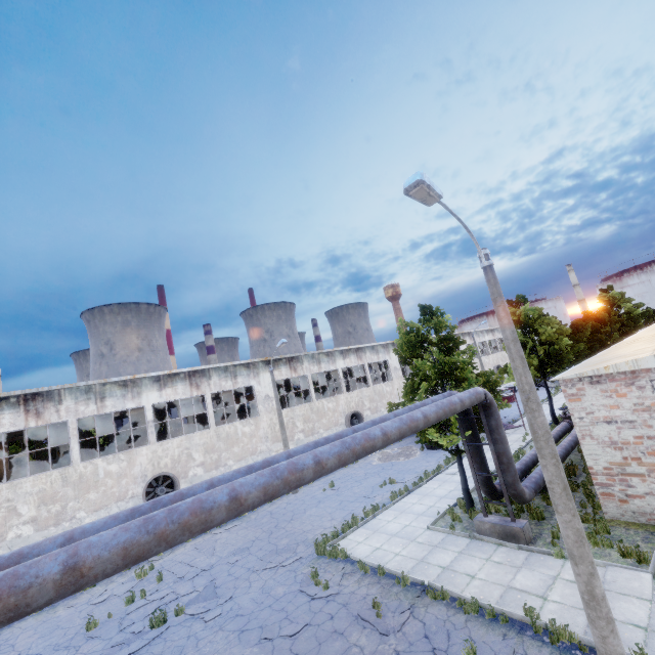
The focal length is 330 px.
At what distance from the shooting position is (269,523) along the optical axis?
18.1m

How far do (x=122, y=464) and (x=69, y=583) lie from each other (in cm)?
1974

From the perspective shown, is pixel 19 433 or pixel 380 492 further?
pixel 19 433

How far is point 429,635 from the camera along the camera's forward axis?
8.30 meters

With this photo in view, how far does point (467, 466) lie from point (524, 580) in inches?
437

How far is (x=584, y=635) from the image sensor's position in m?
7.41

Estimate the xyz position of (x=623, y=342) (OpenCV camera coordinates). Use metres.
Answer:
(19.79, 0.99, 21.88)

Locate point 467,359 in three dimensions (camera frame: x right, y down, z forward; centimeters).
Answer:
(581, 134, 1362)

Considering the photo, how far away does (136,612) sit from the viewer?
40.5 ft

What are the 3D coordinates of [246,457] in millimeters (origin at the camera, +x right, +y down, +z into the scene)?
(-6335, 10160, 25500)

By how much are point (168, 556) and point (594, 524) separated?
1884 cm

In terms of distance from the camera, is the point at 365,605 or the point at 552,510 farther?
the point at 552,510

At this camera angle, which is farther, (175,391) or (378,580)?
(175,391)

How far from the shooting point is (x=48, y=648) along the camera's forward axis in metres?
11.4

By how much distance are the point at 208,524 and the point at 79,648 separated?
1148 centimetres

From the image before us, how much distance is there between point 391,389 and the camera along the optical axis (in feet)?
126

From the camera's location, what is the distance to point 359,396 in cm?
3488

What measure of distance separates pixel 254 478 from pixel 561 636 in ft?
26.1

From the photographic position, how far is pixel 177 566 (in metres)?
15.3

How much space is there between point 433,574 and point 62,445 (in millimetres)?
23067

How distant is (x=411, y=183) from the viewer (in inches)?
251

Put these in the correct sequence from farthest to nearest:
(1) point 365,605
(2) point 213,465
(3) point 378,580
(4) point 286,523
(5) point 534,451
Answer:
1. (2) point 213,465
2. (4) point 286,523
3. (5) point 534,451
4. (3) point 378,580
5. (1) point 365,605

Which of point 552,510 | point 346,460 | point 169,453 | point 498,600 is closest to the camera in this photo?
point 346,460
